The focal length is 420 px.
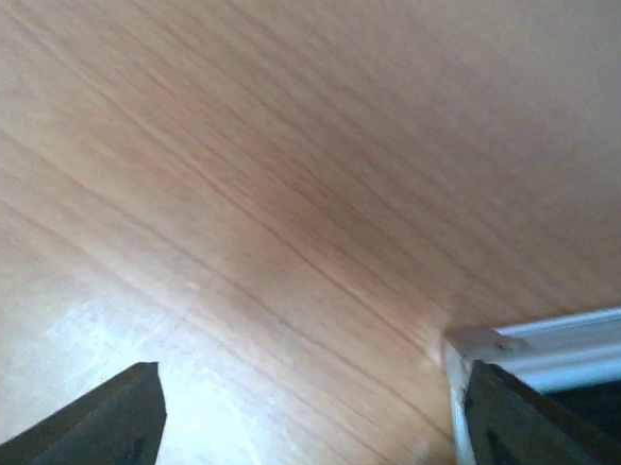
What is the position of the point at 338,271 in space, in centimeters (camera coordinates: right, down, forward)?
(0.9, 1.2, 12.9)

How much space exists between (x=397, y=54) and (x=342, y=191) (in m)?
0.04

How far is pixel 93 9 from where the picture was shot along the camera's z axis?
0.383 feet

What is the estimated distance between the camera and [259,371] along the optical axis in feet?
0.44

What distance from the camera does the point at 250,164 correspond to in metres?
0.12

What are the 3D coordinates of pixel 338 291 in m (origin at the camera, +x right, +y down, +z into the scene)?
(0.009, 0.018, 0.130)

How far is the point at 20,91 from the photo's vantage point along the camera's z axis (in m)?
0.12

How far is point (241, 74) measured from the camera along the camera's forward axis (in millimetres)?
120

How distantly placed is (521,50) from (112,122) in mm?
121

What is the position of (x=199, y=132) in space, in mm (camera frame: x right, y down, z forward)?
(-33, -29, 122)

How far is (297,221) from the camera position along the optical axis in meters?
0.13

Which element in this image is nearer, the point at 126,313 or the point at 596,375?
the point at 596,375

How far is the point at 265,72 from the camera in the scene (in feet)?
0.39

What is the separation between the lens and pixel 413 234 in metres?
0.13

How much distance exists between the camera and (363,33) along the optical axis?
119mm

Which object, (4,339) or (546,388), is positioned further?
(4,339)

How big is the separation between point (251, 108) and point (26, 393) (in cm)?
11.5

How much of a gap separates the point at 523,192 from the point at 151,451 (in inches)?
4.76

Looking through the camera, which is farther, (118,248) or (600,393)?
(118,248)

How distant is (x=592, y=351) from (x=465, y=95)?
3.04 inches

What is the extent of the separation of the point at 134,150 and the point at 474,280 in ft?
0.36
